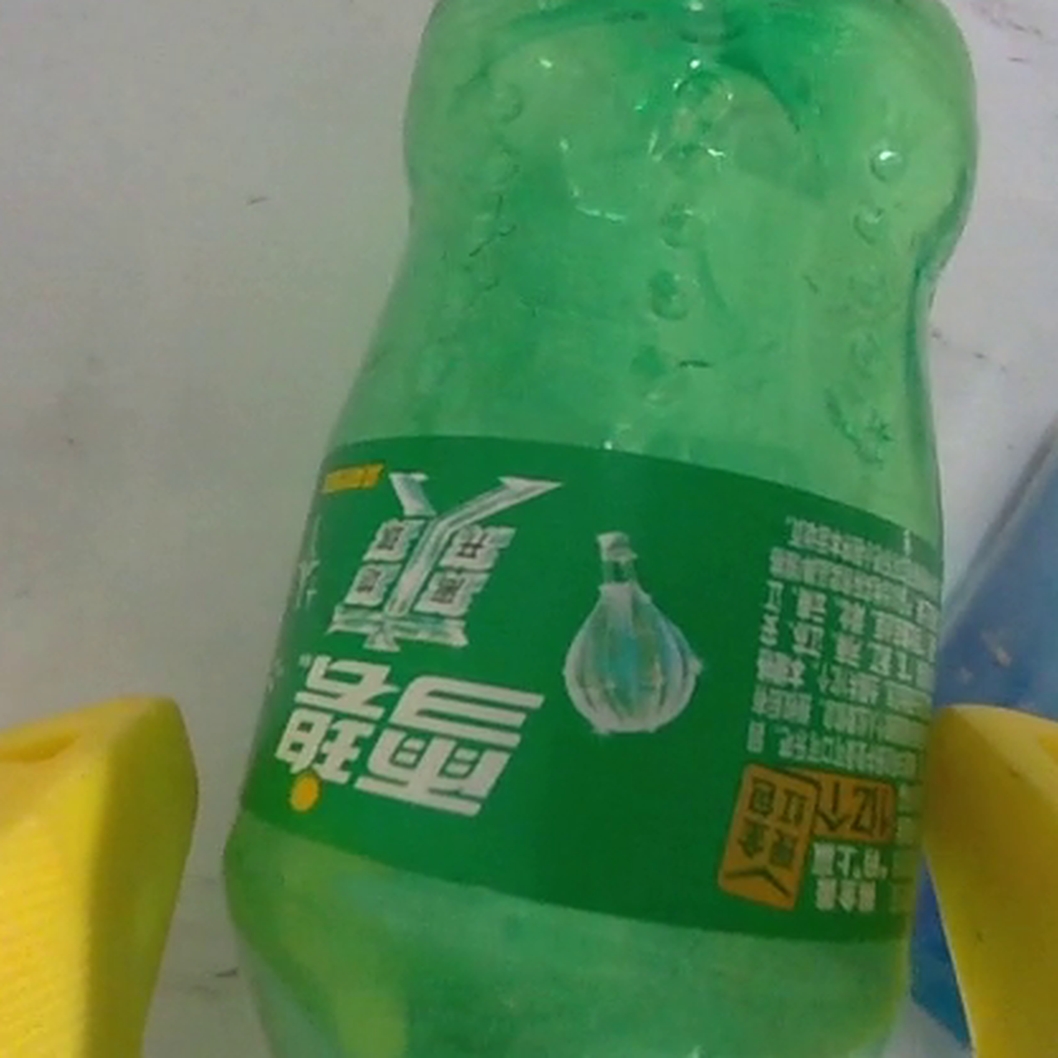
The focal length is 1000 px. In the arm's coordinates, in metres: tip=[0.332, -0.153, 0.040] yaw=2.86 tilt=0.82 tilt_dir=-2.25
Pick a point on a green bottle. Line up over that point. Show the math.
Green bottle: at (582, 803)
Spot straight below the gripper: (557, 754)
Gap right in the image ≈ -0.009 m, ignoring height (the point only appears right of the landing spot because of the viewpoint)
Gap up in the image ≈ -0.001 m
Image right, in the arm's axes = (cos(yaw), sin(yaw)) = (cos(2.86), sin(2.86)) = (-0.961, 0.278)
Image up, in the arm's axes = (-sin(yaw), cos(yaw)) = (-0.278, -0.961)
Move = gap right × image right + gap up × image up = -0.009 × (-0.961, 0.278) + (-0.001) × (-0.278, -0.961) = (0.009, -0.002) m
New position = tip + move = (0.332, -0.153) + (0.009, -0.002) = (0.341, -0.155) m
Distance to move = √(0.009² + (-0.002)²) = 0.009 m
Lined up already (within 0.02 m)? 0.009 < 0.02, so yes
